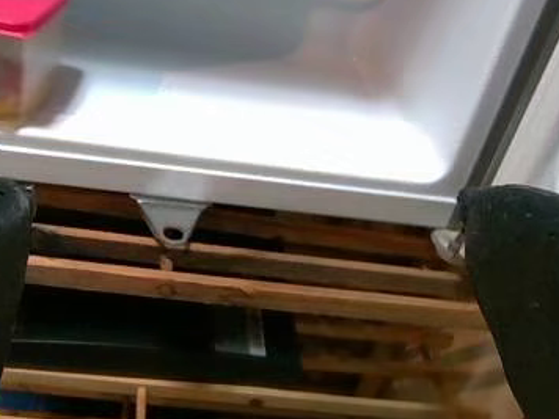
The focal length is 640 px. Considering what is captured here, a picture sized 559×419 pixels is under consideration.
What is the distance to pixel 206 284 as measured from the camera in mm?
368

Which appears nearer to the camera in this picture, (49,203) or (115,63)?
(49,203)

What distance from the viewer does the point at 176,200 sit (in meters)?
0.41

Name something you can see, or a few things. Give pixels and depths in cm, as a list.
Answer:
- fridge (171,148): 40.3 cm

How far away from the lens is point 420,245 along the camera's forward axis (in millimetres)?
453

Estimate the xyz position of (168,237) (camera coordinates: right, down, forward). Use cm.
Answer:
(-6.9, 1.7, 39.4)

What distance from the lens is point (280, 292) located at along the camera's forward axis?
1.246 feet

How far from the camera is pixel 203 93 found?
478mm

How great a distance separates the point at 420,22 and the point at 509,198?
0.41 m

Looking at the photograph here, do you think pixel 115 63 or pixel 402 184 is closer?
pixel 402 184

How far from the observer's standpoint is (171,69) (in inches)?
19.65

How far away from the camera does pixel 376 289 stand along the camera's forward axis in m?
0.41

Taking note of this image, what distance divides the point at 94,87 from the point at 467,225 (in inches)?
15.36

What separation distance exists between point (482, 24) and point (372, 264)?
0.530ft

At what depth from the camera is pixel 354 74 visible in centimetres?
55.0

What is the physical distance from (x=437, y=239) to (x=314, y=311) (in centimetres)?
10.6

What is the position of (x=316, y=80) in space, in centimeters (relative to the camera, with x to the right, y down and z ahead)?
(3.1, -10.9, 54.0)

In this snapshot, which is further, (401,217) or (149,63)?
(149,63)
